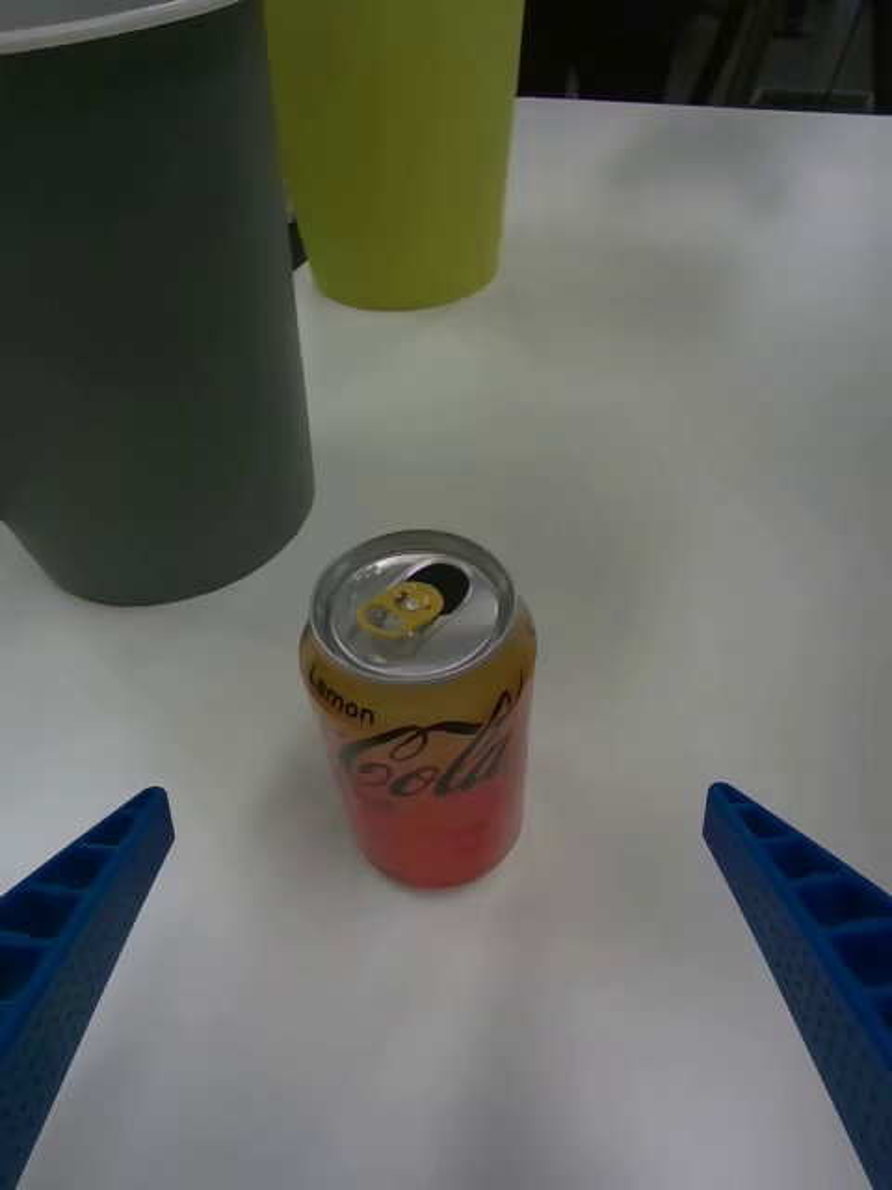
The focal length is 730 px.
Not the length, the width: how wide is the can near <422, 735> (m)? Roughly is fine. around 0.06m
